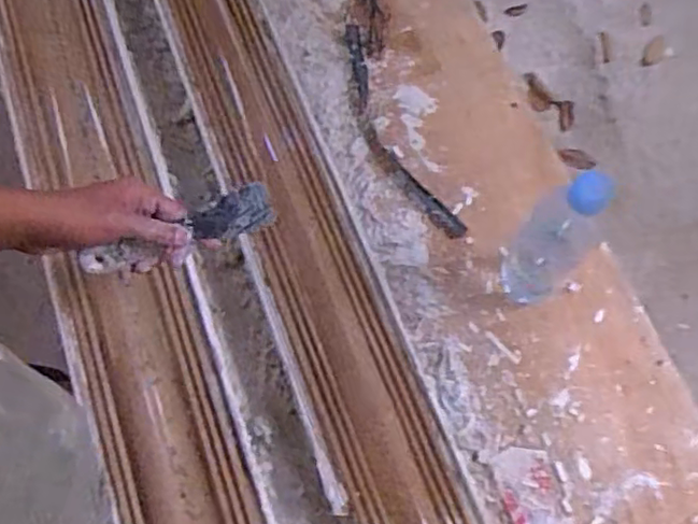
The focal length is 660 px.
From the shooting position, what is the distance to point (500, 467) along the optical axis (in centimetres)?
68.3

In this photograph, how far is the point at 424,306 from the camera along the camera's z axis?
749mm

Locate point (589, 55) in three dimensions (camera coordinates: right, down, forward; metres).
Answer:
(0.672, -0.576, 1.840)

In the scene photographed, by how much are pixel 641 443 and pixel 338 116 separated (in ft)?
1.689

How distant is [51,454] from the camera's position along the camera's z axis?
1.450ft

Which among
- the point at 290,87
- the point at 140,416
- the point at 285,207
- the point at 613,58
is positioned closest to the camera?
the point at 140,416

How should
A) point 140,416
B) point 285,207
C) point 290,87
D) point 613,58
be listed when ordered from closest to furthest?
point 140,416
point 285,207
point 290,87
point 613,58

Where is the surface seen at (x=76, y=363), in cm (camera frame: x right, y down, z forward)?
(-28.3, 10.5, 68.4)

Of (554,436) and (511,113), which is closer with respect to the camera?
(554,436)

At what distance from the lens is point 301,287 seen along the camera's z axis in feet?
2.347

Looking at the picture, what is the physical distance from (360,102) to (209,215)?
0.339 m

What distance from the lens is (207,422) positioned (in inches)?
25.73

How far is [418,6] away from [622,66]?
113.0 centimetres

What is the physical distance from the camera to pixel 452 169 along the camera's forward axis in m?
0.810

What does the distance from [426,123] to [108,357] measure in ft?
1.538

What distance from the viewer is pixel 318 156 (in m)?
0.787

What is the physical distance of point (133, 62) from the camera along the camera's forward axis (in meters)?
0.850

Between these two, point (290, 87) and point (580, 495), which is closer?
point (580, 495)

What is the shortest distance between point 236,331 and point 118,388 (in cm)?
13.4

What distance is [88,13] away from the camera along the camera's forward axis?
0.869 m

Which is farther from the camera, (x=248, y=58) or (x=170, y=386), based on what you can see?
(x=248, y=58)

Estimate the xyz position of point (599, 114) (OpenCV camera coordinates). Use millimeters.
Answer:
(687, -404, 1805)

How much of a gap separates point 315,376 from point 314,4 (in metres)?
0.512
